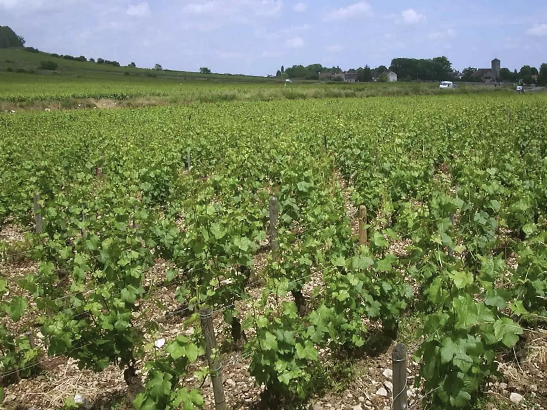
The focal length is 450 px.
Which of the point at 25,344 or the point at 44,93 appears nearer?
the point at 25,344

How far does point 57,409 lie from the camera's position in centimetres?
455

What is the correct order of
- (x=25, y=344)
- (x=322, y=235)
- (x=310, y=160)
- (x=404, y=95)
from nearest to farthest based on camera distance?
(x=25, y=344) < (x=322, y=235) < (x=310, y=160) < (x=404, y=95)

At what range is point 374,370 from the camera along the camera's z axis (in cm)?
482

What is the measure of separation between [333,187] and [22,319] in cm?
593

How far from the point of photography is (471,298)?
359cm

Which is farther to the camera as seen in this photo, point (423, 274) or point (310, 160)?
point (310, 160)

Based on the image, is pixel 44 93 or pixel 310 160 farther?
pixel 44 93

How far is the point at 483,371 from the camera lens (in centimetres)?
361

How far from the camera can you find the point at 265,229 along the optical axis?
8374 millimetres

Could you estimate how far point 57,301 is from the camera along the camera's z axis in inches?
176

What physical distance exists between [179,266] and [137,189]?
3.45m

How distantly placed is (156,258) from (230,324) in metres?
2.72

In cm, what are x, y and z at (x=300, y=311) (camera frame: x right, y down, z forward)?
(35, 140, 594)

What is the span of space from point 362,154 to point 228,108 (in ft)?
75.4

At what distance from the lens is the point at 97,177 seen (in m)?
13.0

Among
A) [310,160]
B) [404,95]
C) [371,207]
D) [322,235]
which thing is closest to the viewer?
[322,235]

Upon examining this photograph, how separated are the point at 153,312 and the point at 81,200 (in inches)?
110

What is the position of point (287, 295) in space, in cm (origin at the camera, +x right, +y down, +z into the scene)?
(19, 126, 626)

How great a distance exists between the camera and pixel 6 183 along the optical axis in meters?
10.1

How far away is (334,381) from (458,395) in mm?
1534

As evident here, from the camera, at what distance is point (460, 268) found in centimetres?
403

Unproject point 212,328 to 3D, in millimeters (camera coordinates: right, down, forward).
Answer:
(-501, 1019, 3751)
